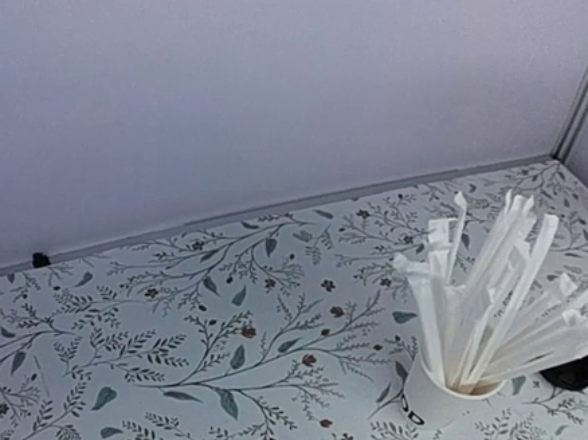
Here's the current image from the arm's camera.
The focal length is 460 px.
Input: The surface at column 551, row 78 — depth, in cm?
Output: 72.3 centimeters
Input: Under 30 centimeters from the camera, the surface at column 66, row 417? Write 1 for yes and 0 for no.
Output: 0
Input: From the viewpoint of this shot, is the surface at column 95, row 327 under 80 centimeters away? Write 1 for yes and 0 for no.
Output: 1
